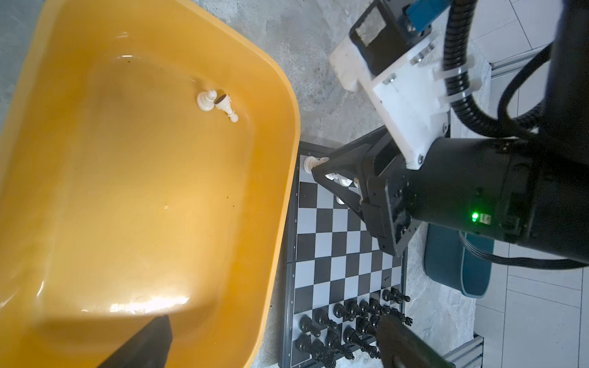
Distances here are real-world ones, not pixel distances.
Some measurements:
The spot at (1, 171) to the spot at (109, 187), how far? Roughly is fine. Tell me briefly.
Straight line: 73 millimetres.
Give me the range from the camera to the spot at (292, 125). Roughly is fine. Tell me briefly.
Depth: 200 millimetres.
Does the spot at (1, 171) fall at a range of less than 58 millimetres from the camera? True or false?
False
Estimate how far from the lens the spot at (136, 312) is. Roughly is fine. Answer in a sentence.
It's 174 millimetres away.
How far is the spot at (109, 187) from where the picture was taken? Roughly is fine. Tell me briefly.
164 millimetres.
